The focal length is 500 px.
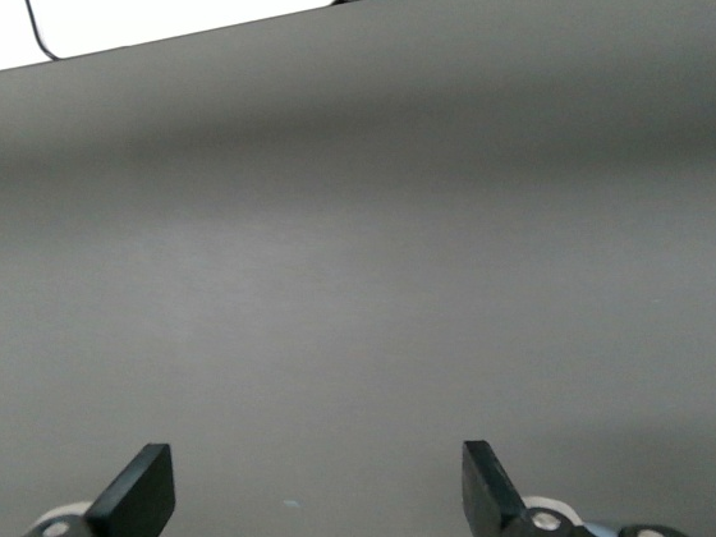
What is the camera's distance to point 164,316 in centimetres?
48.0

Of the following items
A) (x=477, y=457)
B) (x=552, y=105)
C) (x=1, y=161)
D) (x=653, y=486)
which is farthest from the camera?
(x=1, y=161)

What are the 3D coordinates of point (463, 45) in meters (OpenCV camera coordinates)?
(0.098, -0.208, 0.469)

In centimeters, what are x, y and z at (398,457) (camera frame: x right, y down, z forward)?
(3.6, 16.7, 43.2)

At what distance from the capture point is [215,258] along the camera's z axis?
47.9cm

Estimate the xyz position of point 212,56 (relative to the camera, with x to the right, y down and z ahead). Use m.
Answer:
(-0.148, -0.215, 0.507)

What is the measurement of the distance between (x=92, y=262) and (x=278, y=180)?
20.9 cm

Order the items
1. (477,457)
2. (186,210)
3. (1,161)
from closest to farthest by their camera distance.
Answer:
(477,457) → (186,210) → (1,161)

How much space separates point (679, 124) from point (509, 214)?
0.162 meters

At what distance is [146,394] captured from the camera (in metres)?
0.472

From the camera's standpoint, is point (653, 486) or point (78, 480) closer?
point (653, 486)

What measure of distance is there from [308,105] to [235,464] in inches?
13.71

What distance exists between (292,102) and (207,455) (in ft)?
1.141

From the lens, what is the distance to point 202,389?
465 millimetres

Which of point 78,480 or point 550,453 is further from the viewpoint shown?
point 78,480

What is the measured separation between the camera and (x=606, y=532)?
15.61 inches

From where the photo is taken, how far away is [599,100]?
445 mm

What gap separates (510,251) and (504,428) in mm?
155

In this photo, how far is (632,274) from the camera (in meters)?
0.424

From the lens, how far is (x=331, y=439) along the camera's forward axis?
44.2 cm

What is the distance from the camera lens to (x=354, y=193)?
1.534ft

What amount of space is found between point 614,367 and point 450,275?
0.515 feet

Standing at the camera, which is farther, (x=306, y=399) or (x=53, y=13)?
(x=53, y=13)
